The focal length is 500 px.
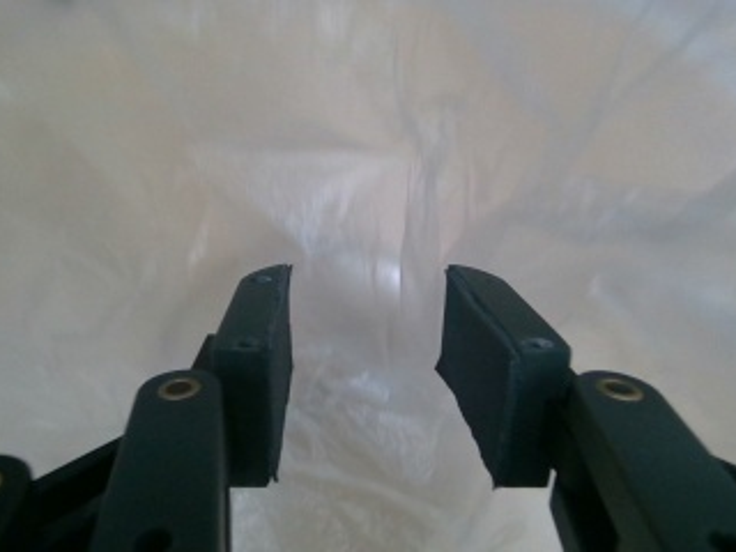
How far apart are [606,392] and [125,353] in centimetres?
19.8

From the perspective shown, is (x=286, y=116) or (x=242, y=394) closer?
(x=242, y=394)

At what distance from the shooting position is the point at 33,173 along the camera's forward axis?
0.21 m

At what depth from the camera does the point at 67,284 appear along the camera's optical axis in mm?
211

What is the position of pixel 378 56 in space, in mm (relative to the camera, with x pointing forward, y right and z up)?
(223, 4, 98)

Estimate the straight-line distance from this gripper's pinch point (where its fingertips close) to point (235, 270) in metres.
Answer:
0.12

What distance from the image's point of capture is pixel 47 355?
0.21m

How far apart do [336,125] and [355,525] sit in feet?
0.57

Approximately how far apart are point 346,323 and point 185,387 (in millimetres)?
153

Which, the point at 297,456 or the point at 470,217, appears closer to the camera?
the point at 297,456

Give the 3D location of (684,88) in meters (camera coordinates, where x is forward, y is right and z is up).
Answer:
(0.241, 0.145, 0.087)

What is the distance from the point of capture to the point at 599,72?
238 millimetres

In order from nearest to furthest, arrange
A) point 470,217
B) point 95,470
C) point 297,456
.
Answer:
point 95,470 → point 297,456 → point 470,217

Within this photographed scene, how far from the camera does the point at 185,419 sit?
6.4 centimetres

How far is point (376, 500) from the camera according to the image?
21.0cm

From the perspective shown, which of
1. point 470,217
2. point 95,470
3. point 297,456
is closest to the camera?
point 95,470

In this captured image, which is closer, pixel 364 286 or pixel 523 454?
pixel 523 454

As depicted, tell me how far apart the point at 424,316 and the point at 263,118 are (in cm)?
11.5

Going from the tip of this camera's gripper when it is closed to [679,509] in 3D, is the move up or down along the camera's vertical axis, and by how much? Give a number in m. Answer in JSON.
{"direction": "down", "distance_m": 0.017}

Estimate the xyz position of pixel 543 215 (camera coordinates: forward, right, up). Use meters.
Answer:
(0.232, 0.079, 0.027)

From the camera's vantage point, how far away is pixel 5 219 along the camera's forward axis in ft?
0.70

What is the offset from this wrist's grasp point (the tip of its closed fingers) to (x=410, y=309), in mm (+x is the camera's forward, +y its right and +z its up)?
(112, 19, -8)

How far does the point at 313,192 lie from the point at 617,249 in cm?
13.9

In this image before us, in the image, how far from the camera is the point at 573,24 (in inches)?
9.20

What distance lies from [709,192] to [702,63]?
0.197 ft

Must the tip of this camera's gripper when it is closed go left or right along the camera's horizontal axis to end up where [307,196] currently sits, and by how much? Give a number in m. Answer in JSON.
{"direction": "left", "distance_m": 0.027}

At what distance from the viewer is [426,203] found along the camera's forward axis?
0.750 ft
